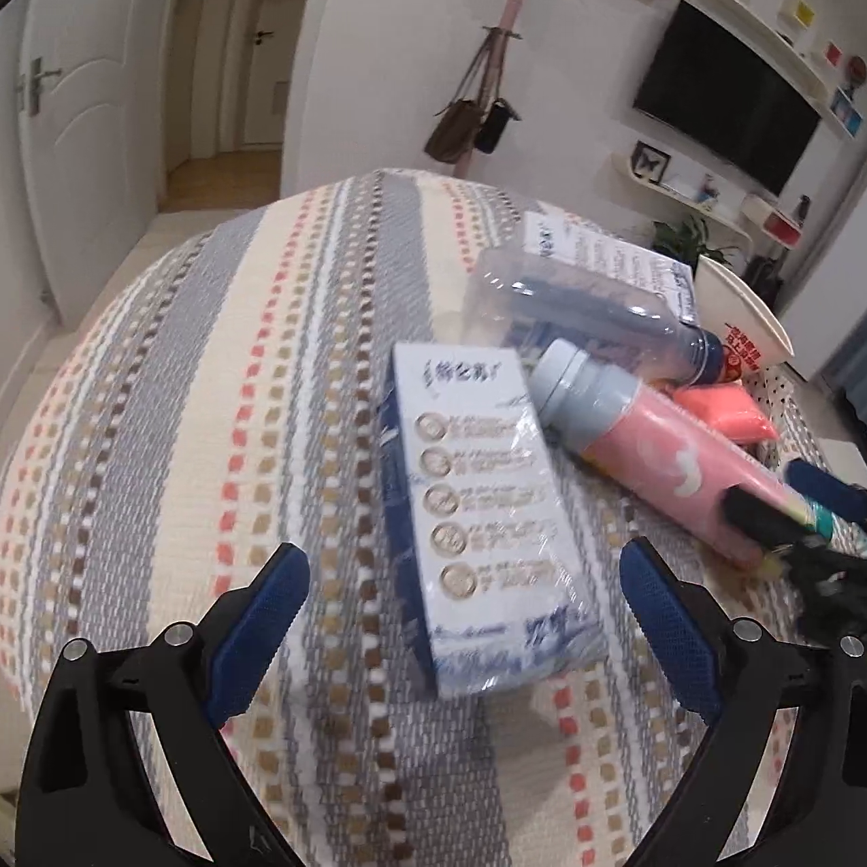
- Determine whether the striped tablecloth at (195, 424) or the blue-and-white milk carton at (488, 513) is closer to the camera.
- The blue-and-white milk carton.
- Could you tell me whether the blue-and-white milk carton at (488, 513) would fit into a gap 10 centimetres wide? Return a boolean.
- True
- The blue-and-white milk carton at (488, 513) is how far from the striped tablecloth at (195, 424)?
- 13.3 centimetres.
